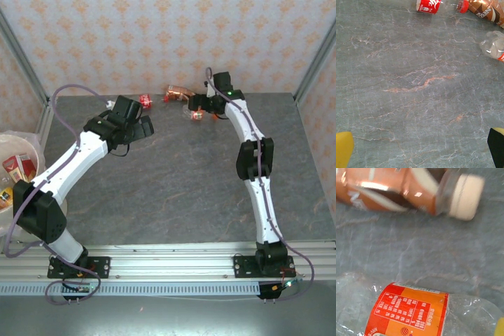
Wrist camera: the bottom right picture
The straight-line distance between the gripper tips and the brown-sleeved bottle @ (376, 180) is 0.11 metres.
